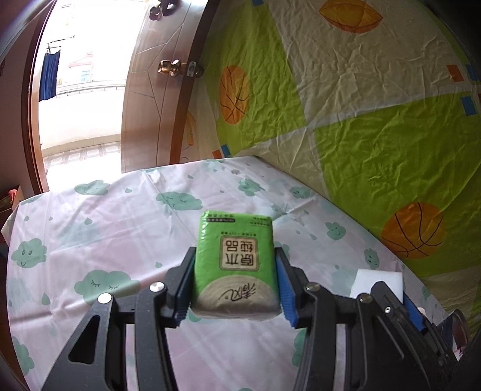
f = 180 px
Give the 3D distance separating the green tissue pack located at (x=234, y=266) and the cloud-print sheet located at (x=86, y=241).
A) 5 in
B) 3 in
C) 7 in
C)
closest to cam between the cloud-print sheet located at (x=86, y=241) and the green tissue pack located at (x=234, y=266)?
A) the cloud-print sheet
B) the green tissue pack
B)
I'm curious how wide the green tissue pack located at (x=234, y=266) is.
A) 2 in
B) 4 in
A)
